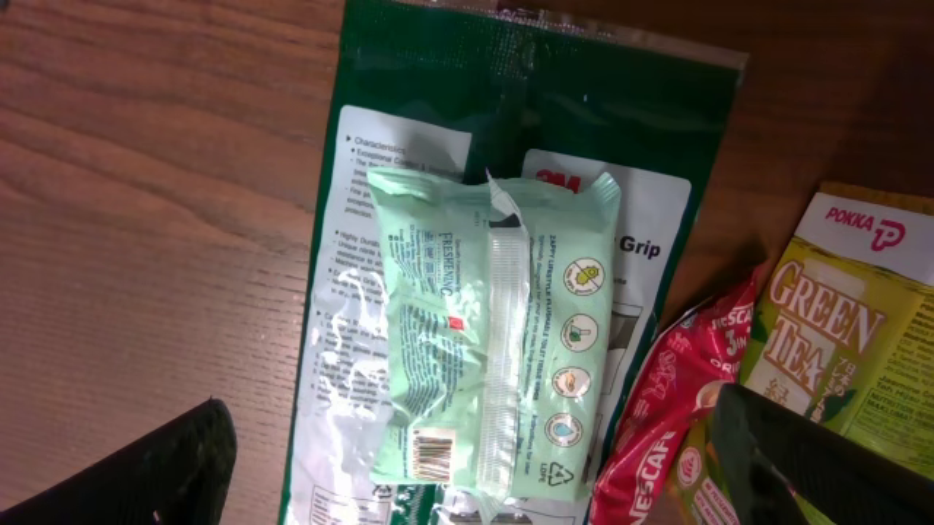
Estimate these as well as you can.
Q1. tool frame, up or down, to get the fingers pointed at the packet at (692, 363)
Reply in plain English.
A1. Go down.

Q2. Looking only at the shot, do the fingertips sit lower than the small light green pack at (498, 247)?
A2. Yes.

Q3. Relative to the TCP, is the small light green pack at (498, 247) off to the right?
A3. Yes.

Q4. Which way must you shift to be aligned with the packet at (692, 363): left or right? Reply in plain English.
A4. Looks like right.

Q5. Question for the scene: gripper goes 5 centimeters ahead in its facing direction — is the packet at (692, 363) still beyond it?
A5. Yes.

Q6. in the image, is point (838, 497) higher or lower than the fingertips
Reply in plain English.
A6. In the image, point (838, 497) appears lower than the fingertips.

